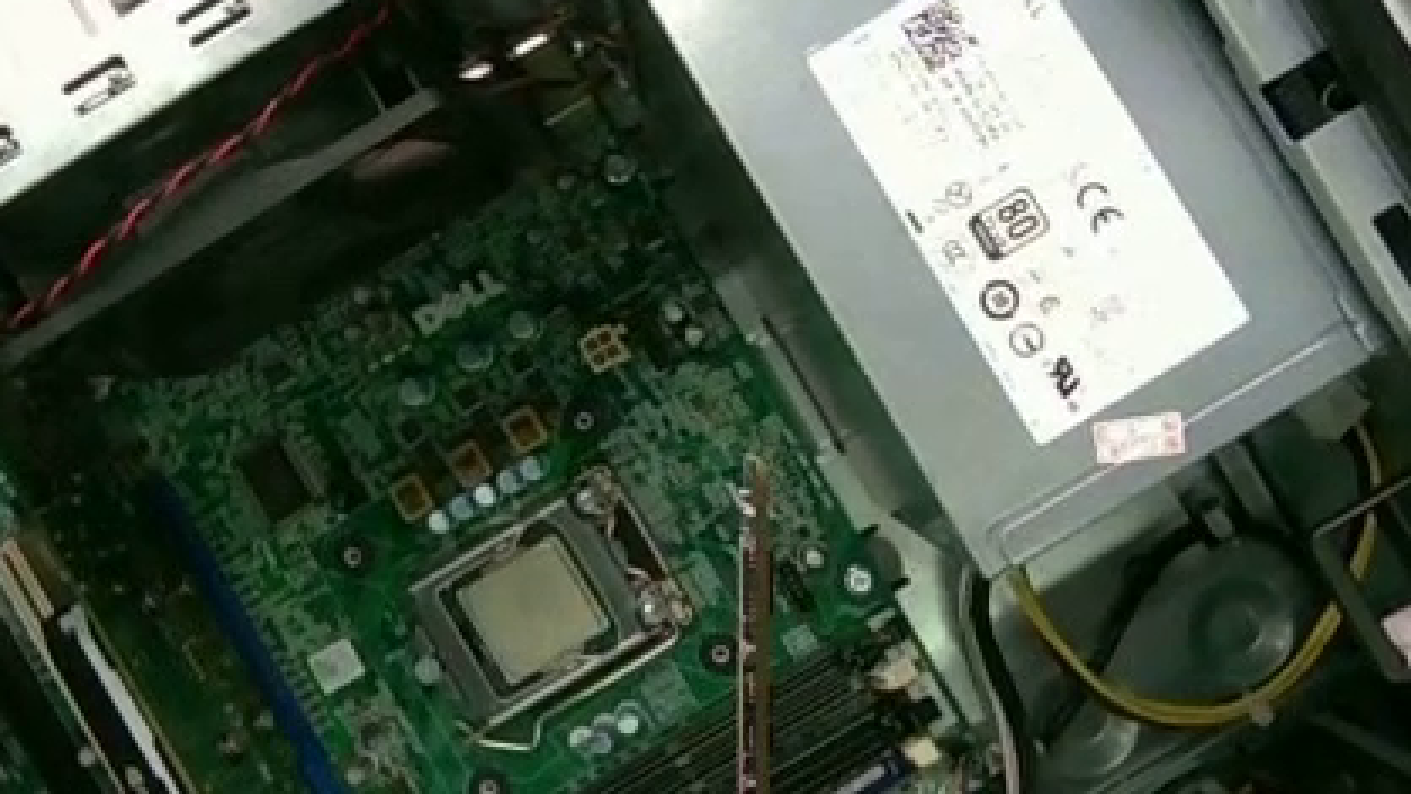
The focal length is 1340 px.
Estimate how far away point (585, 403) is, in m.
0.371
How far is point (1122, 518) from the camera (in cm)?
37.9
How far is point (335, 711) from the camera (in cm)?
37.3
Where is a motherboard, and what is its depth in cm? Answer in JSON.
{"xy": [325, 636], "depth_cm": 37.3}
